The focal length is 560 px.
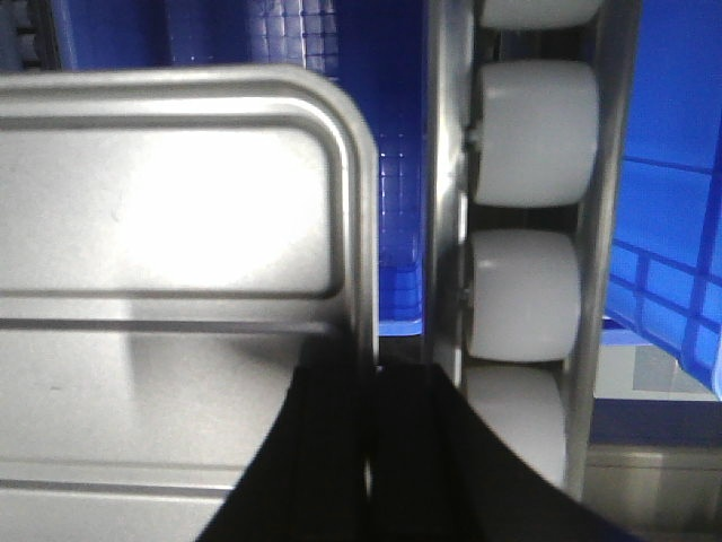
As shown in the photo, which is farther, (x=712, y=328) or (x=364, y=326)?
(x=712, y=328)

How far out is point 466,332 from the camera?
11.5 cm

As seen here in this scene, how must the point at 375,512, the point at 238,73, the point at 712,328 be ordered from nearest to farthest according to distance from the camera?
1. the point at 375,512
2. the point at 238,73
3. the point at 712,328

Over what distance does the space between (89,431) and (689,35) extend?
0.38 metres

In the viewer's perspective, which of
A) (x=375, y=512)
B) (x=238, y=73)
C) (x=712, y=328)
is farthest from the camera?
(x=712, y=328)

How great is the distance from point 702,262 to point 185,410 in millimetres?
326

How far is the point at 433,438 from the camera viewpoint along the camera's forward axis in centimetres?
8.8

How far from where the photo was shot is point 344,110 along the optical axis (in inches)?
4.00

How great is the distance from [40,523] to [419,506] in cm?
10.5

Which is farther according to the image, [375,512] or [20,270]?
[20,270]

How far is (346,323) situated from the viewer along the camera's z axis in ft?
0.38

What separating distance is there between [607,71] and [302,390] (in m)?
0.08

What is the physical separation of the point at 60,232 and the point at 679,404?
0.625ft

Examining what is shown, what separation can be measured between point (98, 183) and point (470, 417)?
0.271 feet

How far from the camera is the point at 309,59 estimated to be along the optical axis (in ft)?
2.07

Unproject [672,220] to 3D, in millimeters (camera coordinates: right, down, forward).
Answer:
(200, -20, 359)

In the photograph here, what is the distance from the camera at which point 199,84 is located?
102 millimetres

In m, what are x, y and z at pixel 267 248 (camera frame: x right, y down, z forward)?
(-0.019, -0.001, 0.112)

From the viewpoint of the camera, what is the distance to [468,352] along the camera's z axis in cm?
12.6

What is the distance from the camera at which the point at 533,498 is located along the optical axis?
6.9 centimetres

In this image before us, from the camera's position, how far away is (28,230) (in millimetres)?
107

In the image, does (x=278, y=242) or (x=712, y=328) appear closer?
(x=278, y=242)

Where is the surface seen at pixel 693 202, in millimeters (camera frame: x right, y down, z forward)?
(201, -30, 339)
